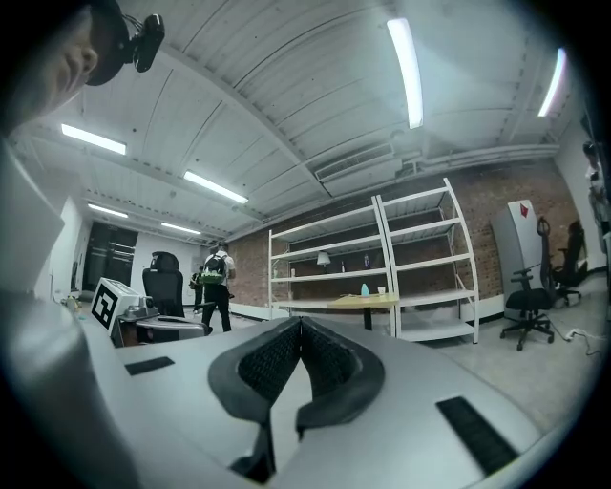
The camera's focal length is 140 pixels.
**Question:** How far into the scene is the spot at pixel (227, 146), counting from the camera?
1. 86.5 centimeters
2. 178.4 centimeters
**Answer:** 2. 178.4 centimeters

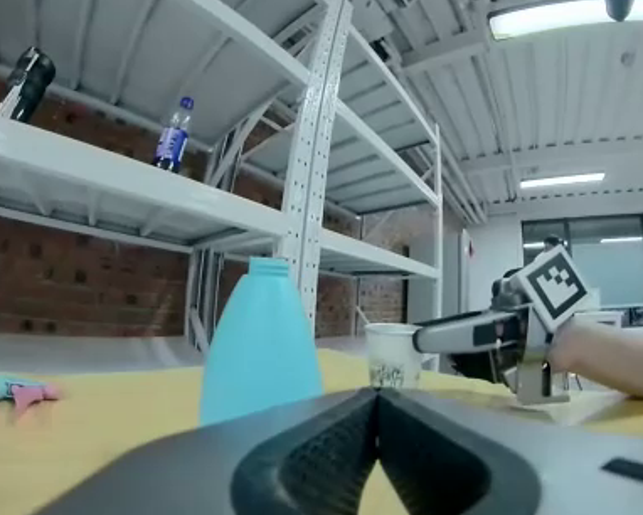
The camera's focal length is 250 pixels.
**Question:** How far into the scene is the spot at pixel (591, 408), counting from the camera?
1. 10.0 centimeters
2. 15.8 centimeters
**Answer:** 2. 15.8 centimeters

